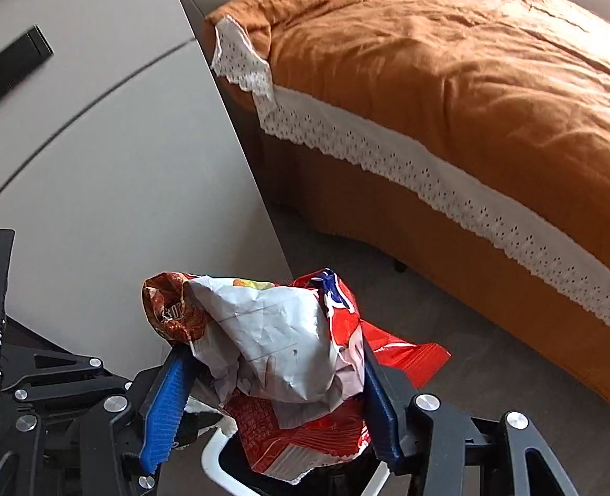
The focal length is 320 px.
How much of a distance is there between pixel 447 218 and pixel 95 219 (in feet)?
1.443

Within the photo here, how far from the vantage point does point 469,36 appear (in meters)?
0.389

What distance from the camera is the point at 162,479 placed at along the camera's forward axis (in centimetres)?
53.9

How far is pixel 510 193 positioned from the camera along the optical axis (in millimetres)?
326

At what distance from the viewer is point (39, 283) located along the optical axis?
0.236 meters

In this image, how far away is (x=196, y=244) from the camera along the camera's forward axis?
0.393 metres

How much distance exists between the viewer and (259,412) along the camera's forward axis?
0.302ft

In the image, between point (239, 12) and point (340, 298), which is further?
point (239, 12)

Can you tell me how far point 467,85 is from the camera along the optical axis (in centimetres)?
31.8

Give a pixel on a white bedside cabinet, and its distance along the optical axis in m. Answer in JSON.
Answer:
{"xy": [63, 170], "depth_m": 0.218}

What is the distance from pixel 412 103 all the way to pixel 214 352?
37.1cm

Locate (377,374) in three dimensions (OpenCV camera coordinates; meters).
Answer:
(0.022, 0.037, 0.089)

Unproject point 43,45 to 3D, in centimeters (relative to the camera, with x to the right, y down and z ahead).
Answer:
(-19.4, -16.3, 14.8)

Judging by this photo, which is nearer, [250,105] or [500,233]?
[500,233]

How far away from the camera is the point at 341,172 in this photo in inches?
20.39

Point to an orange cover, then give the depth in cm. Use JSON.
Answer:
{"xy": [483, 76], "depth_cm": 31.5}

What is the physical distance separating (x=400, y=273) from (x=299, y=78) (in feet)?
1.676

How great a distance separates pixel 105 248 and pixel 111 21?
22.6 cm
